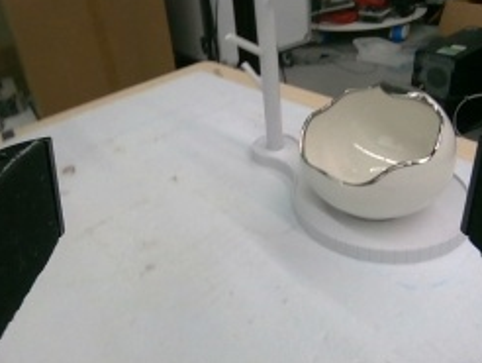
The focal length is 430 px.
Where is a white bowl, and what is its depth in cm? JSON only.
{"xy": [379, 138], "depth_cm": 41.6}
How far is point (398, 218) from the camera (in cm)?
38.3
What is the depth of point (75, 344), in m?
0.33
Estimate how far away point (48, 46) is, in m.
1.94
